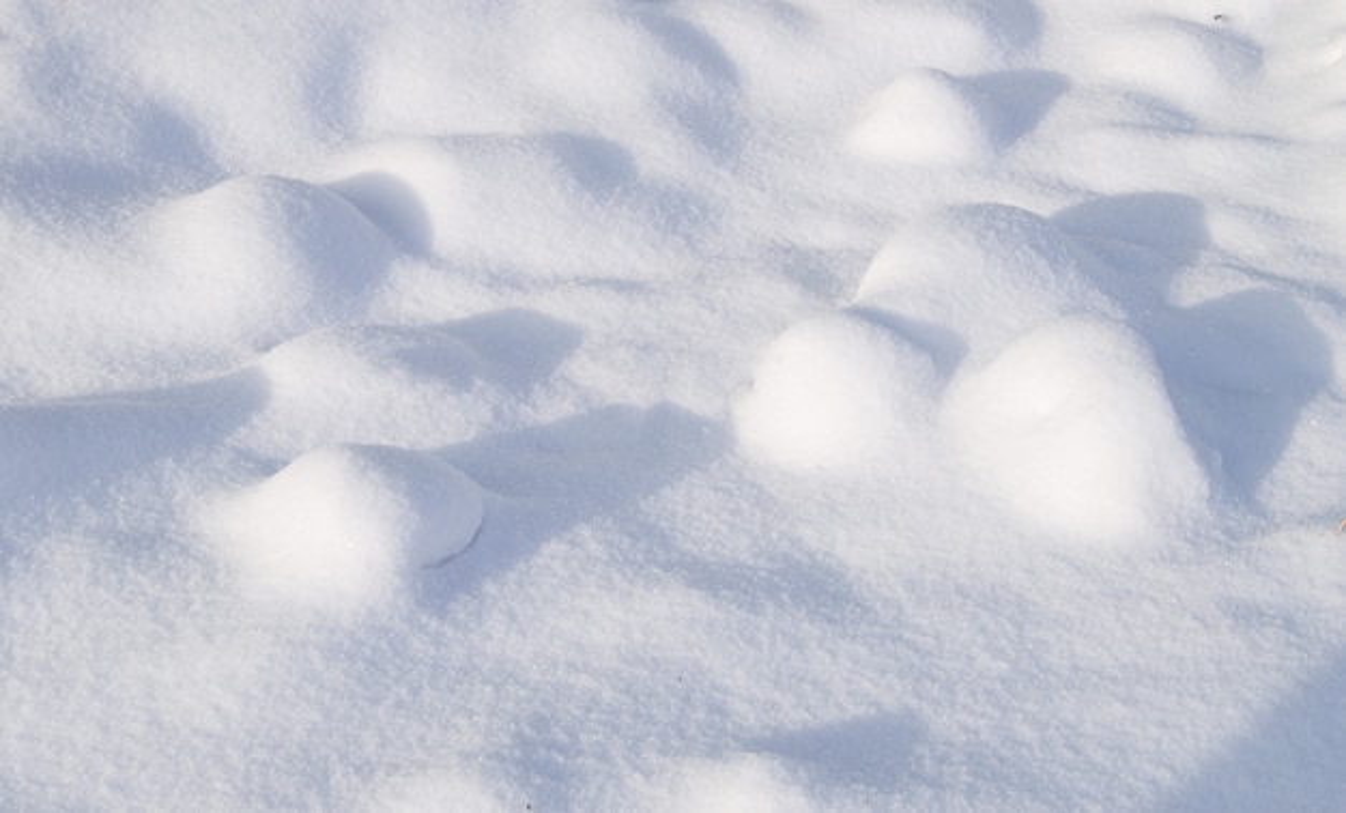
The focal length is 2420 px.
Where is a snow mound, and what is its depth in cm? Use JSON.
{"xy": [508, 198], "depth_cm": 304.1}
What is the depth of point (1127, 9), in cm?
356.5
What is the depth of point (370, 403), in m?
2.72
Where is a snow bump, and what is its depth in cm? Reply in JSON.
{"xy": [345, 525], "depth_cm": 249.3}
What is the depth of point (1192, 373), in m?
2.84
